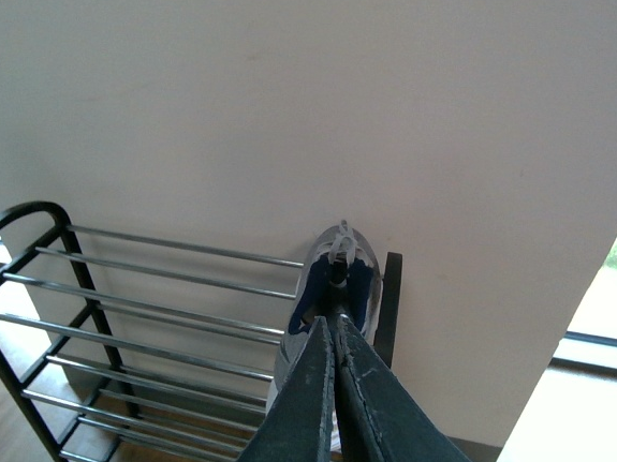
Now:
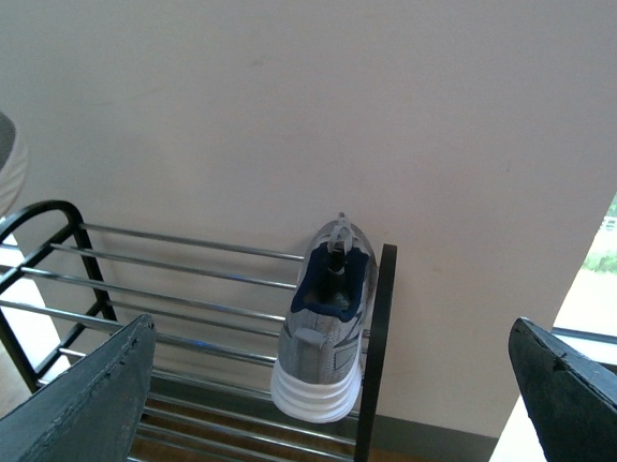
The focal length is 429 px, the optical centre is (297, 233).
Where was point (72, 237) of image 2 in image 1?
[59, 240]
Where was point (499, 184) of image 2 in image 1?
[511, 189]
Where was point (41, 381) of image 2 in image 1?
[26, 391]
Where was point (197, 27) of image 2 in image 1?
[190, 18]
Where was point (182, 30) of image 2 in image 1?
[174, 22]
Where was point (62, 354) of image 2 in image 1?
[49, 362]
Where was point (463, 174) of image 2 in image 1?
[472, 178]
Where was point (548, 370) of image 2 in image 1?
on the gripper
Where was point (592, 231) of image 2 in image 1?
[609, 239]
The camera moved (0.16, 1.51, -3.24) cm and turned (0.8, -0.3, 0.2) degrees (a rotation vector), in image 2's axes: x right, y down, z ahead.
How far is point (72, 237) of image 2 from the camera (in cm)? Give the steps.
Match in image 1: (59, 240)
Lens distortion: small
With the camera's turn undone = (59, 240) rotated by (-0.8, 0.3, -0.2) degrees = (62, 247)
Disparity in x = 62 - 72 = -10 px
Pixels from centre = 62 - 297 = -235 px
Depth = (focal length · move right - pixels from centre · move ahead) / disparity = (429 · 0.16 - (-235) · (-3.24)) / (-10) = (68.64 - 761.4) / (-10) = -692.76 / (-10) = 69.3 cm
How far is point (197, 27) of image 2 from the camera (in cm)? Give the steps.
Match in image 1: (190, 18)
Lens distortion: small
With the camera's turn undone = (190, 18) rotated by (-0.8, 0.3, -0.2) degrees = (192, 26)
Disparity in x = 192 - 197 = -5 px, too small to triangulate
Estimated depth ≈ 49.9 cm
